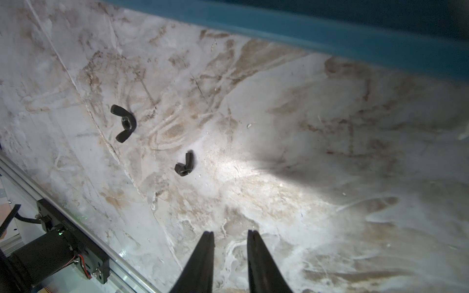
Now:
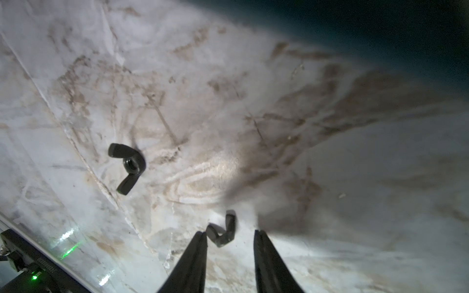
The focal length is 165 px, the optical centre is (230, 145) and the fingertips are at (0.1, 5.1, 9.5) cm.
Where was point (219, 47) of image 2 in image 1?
[172, 36]
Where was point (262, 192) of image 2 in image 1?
[206, 131]
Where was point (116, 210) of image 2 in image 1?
[118, 164]
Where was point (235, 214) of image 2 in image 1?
[192, 152]
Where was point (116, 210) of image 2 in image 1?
[118, 165]
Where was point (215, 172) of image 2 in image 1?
[177, 122]
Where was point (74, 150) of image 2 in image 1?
[92, 119]
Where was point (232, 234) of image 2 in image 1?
[191, 168]
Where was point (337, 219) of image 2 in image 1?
[250, 144]
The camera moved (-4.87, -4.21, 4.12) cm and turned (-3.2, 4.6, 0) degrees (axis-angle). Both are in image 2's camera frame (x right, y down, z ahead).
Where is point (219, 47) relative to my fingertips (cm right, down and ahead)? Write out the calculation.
In image 1: (172, 36)
Lens distortion: small
Without the rotation = (172, 36) rotated by (3.2, -4.6, 0) degrees = (154, 18)
Shift in x = 154 - 219 = -65 px
Pixels from centre = 154 - 230 = -76 px
Depth = (focal length · move right - pixels from centre · move ahead) / shift = (165 · (-4.87) - (-76) · 4.12) / (-65) = (-803.55 - (-313.12)) / (-65) = -490.43 / (-65) = 7.5 cm
Right of the camera ≈ -0.5 cm
Down from the camera ≈ -4.2 cm
From the fingertips = (right, down, depth) - fingertips = (-0.5, -4.2, 7.5) - (0.1, 5.1, 9.5) = (-0.6, -9.3, -2.0) cm
Between the fingers? no
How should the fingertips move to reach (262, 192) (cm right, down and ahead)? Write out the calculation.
In image 1: (206, 131)
Lens distortion: small
Without the rotation = (206, 131) rotated by (3.2, -4.6, 0) degrees = (192, 121)
Shift in y = 121 - 192 = -71 px
Pixels from centre = 121 - 145 = -24 px
Depth = (focal length · move down - pixels from centre · move ahead) / shift = (165 · (-4.21) - (-24) · 4.12) / (-71) = (-694.65 - (-98.88)) / (-71) = -595.77 / (-71) = 8.4 cm
Right of the camera ≈ 1.6 cm
Down from the camera ≈ 2.2 cm
From the fingertips = (right, down, depth) - fingertips = (1.6, 2.2, 8.4) - (0.1, 5.1, 9.5) = (1.5, -2.9, -1.1) cm
Between the fingers? no
